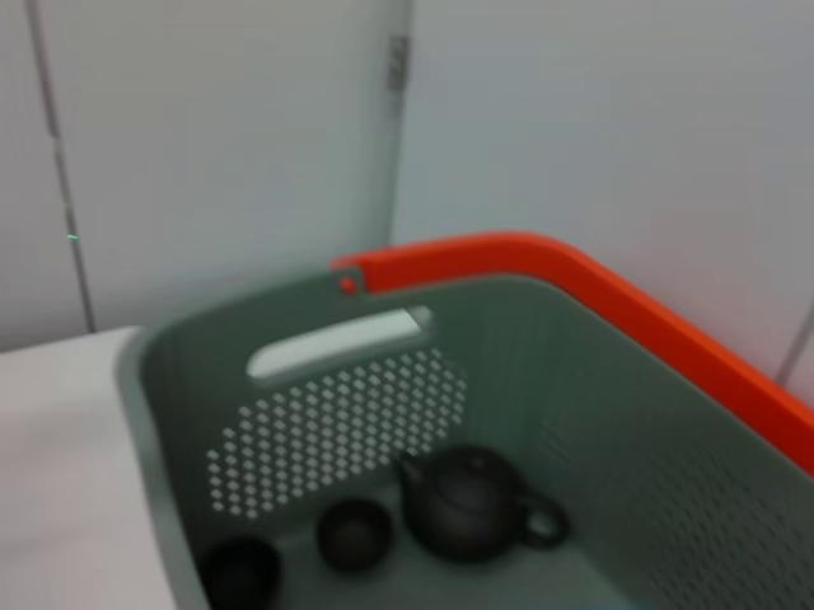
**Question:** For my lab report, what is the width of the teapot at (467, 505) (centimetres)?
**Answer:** The teapot at (467, 505): about 8.4 cm.

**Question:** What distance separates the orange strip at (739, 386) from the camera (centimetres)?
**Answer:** 35.7 cm or so.

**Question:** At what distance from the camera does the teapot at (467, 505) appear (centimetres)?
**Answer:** Roughly 46.1 cm.

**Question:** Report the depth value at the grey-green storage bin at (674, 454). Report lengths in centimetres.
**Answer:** The grey-green storage bin at (674, 454) sits about 39.2 cm away.

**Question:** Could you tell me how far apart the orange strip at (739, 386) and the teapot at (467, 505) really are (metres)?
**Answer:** That's roughly 0.177 m.

